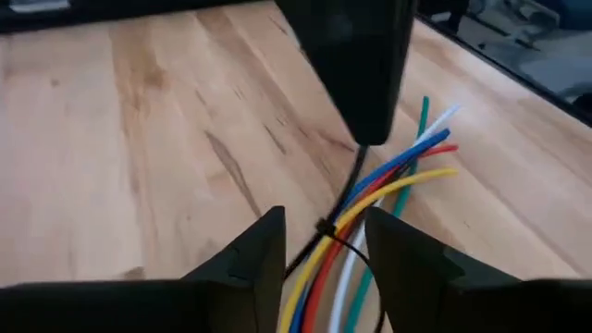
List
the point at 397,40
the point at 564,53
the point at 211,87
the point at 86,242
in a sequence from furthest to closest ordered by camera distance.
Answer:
1. the point at 564,53
2. the point at 211,87
3. the point at 86,242
4. the point at 397,40

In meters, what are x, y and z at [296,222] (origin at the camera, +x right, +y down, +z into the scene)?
(-0.001, 0.032, 0.182)

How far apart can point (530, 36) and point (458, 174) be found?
4.785ft

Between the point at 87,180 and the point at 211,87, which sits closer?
the point at 87,180

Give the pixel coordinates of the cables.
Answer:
(388, 189)

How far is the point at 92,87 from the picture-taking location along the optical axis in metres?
0.253

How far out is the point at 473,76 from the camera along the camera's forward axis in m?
0.297

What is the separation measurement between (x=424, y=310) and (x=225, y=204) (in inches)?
5.61

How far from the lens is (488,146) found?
0.763 feet

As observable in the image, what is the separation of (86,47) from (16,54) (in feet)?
0.193

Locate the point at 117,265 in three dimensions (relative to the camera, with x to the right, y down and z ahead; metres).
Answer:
(-0.097, 0.052, 0.161)

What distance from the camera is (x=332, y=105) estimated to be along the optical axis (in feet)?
0.833

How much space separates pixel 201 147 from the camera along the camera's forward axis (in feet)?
0.709

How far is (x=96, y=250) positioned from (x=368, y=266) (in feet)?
0.499

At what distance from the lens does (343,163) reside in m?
0.214

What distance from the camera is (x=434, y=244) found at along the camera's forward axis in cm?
7.4

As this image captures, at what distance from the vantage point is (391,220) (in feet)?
0.300

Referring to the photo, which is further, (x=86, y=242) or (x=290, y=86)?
(x=290, y=86)
